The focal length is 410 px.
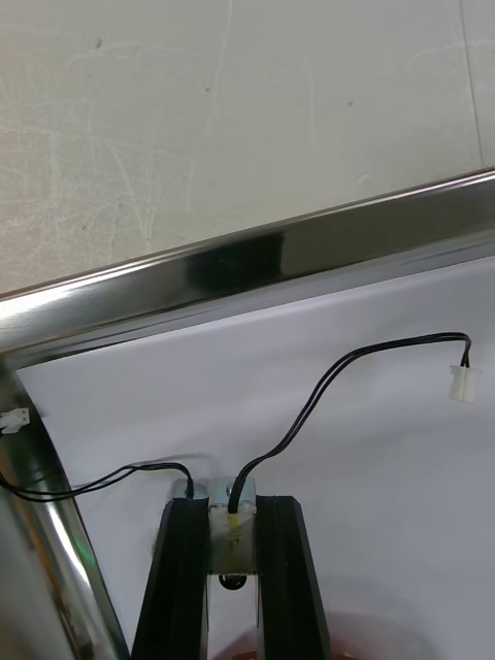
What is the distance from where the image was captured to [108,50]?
101mm

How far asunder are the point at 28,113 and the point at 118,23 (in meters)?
0.032

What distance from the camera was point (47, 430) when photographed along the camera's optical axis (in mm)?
118

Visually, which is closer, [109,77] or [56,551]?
[109,77]

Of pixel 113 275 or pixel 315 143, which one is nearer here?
pixel 113 275

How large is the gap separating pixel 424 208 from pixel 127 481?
4.30 inches

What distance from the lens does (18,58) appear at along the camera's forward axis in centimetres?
10.1

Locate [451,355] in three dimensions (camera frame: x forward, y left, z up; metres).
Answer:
(0.117, -0.062, -0.010)

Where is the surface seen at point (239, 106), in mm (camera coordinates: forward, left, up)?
(104, -1, 55)

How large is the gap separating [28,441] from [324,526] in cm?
9.4

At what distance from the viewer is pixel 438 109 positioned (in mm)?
105

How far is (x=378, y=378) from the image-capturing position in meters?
0.118

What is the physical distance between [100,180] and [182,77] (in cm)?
3.4

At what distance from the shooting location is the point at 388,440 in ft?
0.402

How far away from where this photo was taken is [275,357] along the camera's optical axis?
11.6cm

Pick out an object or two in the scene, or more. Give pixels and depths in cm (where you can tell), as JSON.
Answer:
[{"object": "metal tray", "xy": [257, 262], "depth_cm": 8.3}, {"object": "black cable", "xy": [314, 398]}, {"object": "white plug", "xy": [463, 384], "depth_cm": 11.9}]

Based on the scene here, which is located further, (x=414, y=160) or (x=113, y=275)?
(x=414, y=160)

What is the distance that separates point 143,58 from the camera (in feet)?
0.333
